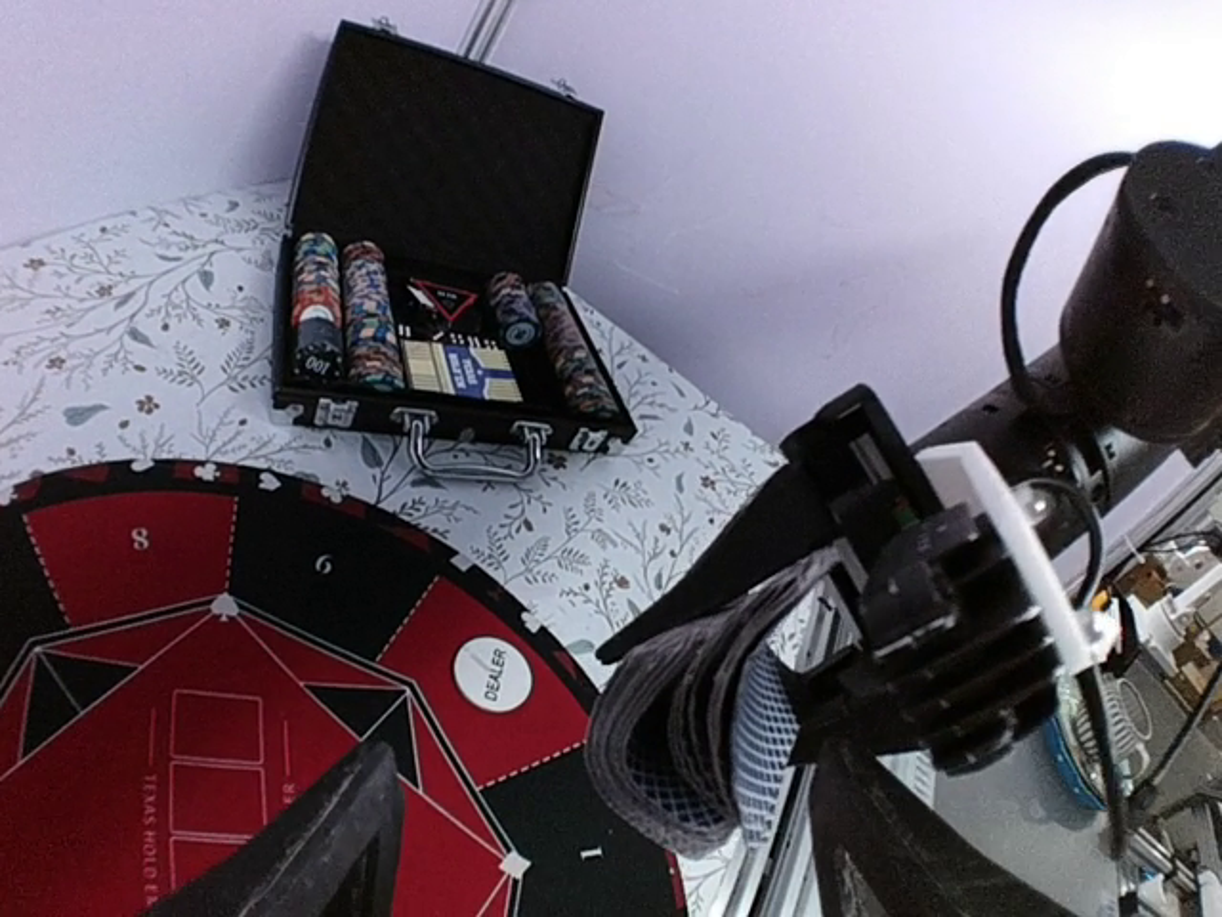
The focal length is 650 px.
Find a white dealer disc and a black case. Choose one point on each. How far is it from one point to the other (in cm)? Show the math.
White dealer disc: pixel (493, 679), depth ~ 35.6 cm
Black case: pixel (440, 157), depth ~ 56.4 cm
Offset in the image plane ~ 42.1 cm
Depth offset = 56.4 - 35.6 = 20.8 cm
Total distance = sqrt(offset in the image plane**2 + depth offset**2) = sqrt(42.1**2 + 20.8**2) = 47.0 cm
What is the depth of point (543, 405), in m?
0.534
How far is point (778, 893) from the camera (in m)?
0.336
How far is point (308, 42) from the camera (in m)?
0.507
